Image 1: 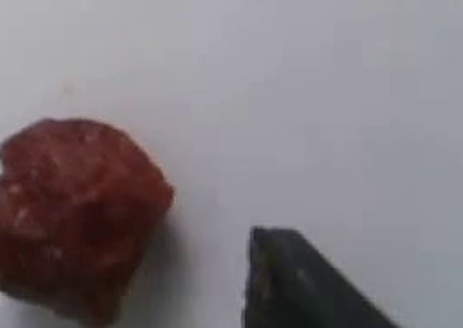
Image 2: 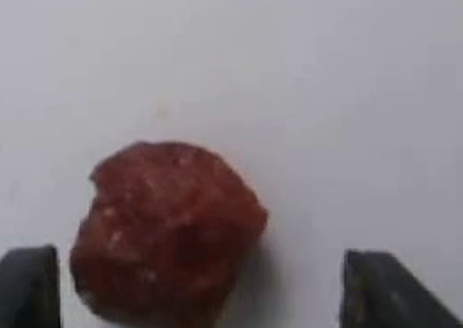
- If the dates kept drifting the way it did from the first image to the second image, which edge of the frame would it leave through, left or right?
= right
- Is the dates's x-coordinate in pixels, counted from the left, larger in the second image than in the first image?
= yes
